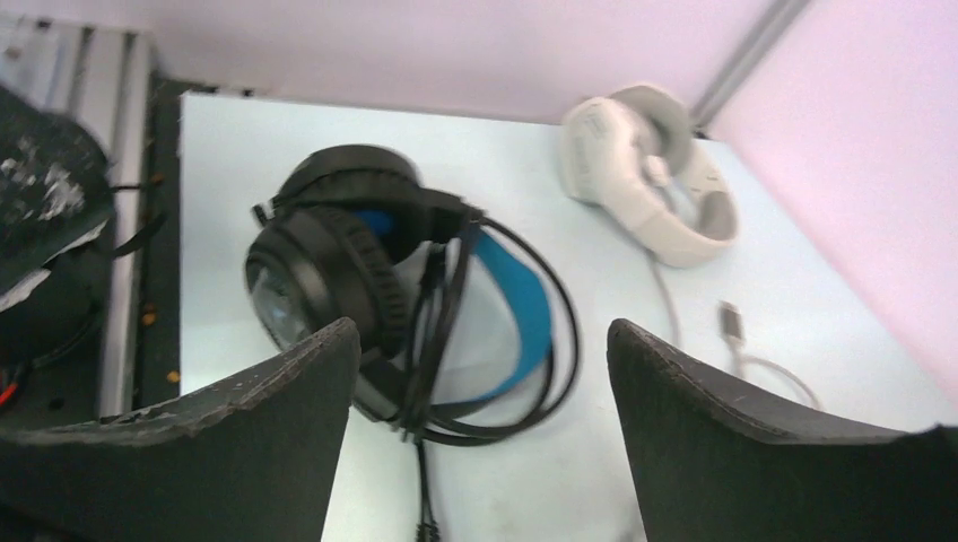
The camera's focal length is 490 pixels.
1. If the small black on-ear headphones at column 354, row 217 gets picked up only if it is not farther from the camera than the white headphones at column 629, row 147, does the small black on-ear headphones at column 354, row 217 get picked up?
yes
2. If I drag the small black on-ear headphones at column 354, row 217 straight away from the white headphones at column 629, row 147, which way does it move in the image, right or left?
left
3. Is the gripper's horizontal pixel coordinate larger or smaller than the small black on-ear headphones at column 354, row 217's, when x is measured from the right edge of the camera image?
smaller
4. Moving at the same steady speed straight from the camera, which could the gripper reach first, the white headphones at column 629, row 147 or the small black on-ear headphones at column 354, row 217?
the small black on-ear headphones
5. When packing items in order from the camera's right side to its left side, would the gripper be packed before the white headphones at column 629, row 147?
no
